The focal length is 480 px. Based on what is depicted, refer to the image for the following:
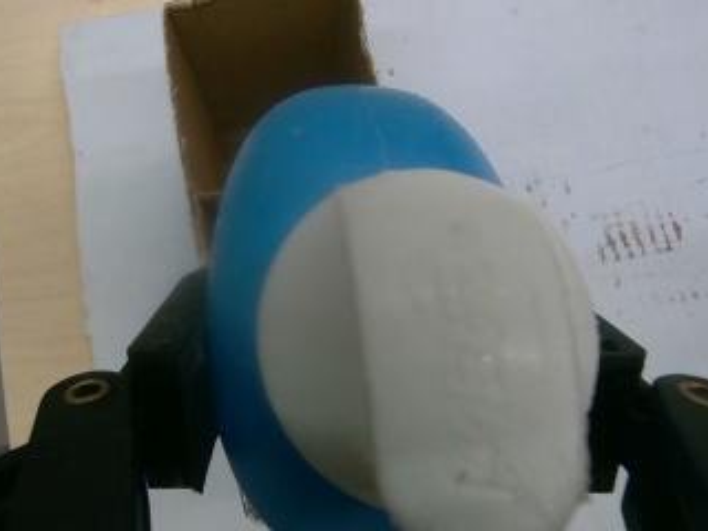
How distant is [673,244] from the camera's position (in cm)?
41.2

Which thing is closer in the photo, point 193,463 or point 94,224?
point 193,463

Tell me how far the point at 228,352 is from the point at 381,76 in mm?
379

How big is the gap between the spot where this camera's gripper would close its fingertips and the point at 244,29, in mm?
214

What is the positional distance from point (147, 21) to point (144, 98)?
0.235ft

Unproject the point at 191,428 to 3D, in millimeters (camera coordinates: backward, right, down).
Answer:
(-73, -25, 25)

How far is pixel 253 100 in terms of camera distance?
34.0 cm

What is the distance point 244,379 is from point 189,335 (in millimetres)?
11

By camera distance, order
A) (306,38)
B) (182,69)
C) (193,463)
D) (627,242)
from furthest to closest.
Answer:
1. (627,242)
2. (306,38)
3. (182,69)
4. (193,463)

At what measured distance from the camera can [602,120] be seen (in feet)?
1.373

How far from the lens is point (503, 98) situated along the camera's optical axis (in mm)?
414

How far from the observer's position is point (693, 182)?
0.419 m

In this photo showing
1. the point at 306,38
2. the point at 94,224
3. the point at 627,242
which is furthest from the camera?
the point at 627,242

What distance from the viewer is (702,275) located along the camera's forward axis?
411mm

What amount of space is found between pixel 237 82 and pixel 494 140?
0.217 meters

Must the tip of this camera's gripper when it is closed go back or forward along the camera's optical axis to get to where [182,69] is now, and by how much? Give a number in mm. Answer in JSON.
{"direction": "forward", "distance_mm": 141}

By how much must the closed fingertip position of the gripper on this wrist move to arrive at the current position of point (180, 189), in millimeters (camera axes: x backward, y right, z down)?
(-274, -144, -71)

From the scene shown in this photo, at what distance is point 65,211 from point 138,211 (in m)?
0.066

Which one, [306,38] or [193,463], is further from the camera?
[306,38]

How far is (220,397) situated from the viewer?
0.257 ft

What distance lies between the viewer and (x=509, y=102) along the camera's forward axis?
1.358 ft

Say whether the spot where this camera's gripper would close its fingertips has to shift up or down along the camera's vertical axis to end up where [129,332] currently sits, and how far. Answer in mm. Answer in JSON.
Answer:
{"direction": "down", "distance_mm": 47}

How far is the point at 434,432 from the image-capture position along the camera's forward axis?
0.176 ft

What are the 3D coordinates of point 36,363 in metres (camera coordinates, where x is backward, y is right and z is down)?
(-0.375, -0.263, 0.082)

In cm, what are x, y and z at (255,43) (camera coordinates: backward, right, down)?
(-27.8, -5.8, -13.1)

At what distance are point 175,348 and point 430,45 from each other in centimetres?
41.0

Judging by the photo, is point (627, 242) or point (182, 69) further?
point (627, 242)
